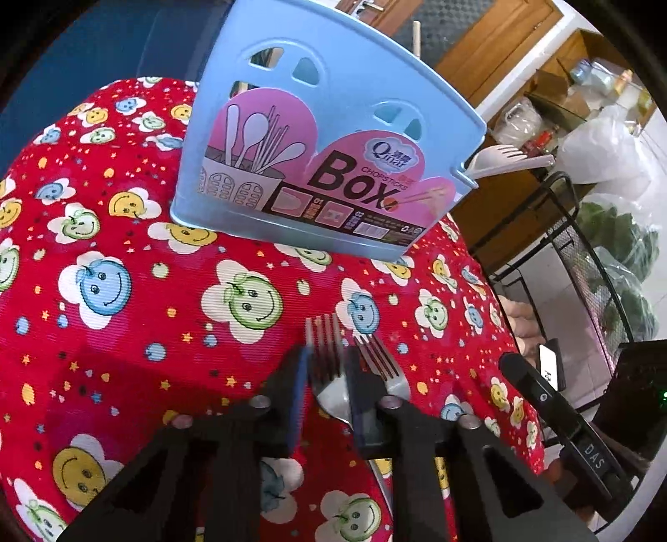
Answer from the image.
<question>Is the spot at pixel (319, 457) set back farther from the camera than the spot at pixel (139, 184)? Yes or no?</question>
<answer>No</answer>
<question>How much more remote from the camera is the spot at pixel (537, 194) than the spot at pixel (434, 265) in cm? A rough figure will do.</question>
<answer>~8 cm</answer>
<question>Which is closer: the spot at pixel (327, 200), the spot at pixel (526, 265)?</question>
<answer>The spot at pixel (327, 200)</answer>
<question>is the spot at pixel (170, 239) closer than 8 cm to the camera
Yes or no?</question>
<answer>No</answer>
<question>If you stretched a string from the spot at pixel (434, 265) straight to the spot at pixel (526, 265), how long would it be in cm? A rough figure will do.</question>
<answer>~52 cm</answer>
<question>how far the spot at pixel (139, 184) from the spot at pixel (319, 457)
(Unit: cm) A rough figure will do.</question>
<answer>~20 cm</answer>
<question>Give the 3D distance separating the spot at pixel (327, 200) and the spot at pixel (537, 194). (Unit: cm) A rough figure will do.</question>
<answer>~47 cm</answer>
